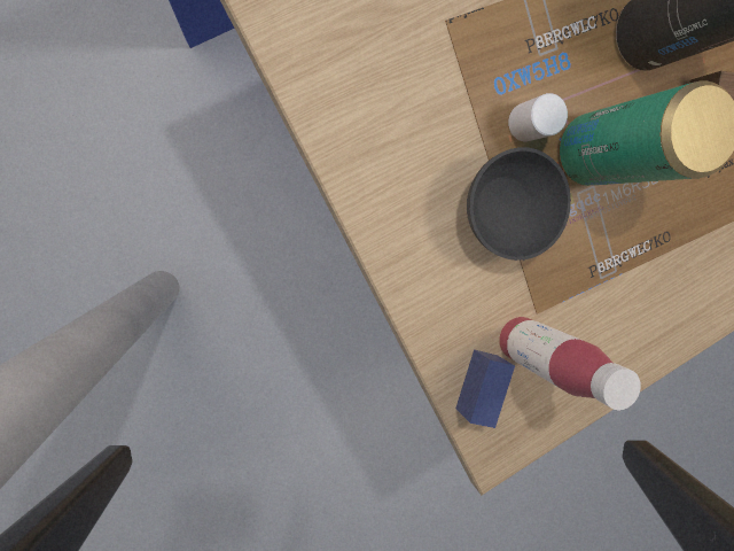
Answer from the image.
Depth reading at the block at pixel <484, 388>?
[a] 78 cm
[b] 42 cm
b
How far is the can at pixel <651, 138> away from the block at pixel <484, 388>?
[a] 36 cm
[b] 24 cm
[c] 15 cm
b
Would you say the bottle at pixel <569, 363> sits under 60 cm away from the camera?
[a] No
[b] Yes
b
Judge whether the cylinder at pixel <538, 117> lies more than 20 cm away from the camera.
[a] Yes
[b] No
a
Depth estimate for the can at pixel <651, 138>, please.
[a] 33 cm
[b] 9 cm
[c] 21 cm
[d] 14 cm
a
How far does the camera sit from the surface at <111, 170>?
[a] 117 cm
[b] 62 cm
a
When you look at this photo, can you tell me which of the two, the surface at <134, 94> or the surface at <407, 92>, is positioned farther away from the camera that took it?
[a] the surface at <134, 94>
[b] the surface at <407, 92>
a
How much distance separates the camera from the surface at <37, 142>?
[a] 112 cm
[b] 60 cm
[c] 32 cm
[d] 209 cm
a
